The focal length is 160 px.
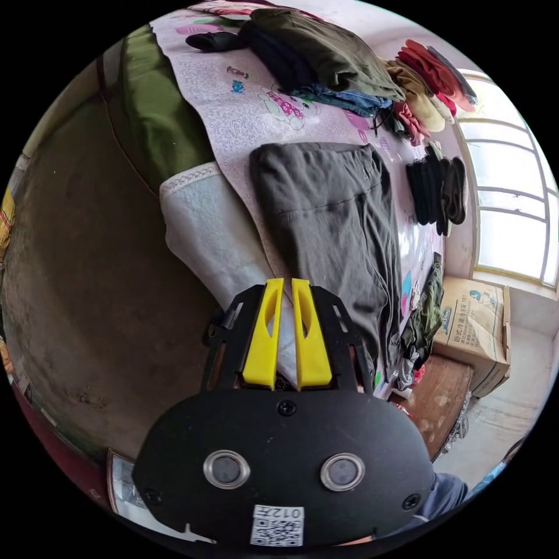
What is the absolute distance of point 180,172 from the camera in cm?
15.4

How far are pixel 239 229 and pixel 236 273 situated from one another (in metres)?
0.06

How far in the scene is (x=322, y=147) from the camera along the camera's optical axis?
0.786 ft

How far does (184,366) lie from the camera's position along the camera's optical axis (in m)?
0.98

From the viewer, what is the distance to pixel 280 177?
18.2 cm

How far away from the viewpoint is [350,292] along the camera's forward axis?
1.098 ft

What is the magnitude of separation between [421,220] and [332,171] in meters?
0.77

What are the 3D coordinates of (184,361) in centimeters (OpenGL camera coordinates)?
(-69.9, -55.4, -98.1)

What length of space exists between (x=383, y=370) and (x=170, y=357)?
53.17 inches

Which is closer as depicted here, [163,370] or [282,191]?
[282,191]

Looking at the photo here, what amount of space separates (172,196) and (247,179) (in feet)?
0.32

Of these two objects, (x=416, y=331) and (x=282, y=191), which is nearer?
(x=282, y=191)

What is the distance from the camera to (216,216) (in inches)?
7.34

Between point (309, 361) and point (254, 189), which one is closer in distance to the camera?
point (309, 361)

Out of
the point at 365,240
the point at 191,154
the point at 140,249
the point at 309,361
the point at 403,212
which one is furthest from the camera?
the point at 140,249

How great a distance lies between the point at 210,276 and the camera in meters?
0.21

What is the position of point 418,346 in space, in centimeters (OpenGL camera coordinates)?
(91.8, -42.0, -81.7)

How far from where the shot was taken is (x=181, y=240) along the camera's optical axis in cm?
18.7

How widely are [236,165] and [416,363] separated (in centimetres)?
160.6

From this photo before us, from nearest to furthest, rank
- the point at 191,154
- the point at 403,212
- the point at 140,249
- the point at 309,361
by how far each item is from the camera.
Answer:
the point at 309,361
the point at 191,154
the point at 403,212
the point at 140,249

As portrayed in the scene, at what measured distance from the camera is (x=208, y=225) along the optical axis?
0.607 ft

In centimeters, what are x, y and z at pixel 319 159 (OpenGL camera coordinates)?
(6.2, 20.3, -21.8)

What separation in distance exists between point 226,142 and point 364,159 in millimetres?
314
